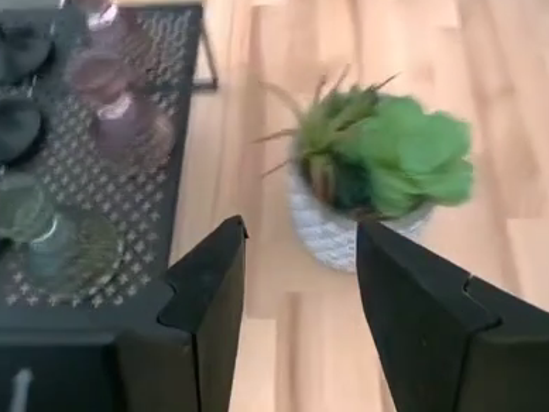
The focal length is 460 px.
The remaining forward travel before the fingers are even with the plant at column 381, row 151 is 21.8 centimeters.
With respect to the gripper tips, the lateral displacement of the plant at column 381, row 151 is 7.6 centimeters to the right.
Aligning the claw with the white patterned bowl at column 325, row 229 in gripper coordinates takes 4.1 centimeters to the right and 12.2 centimeters down.
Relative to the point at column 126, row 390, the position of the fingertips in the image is higher.
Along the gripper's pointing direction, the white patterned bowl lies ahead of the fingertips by 23.6 centimeters.
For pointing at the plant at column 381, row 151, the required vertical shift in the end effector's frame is down.
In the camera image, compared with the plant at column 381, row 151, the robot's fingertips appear lower.
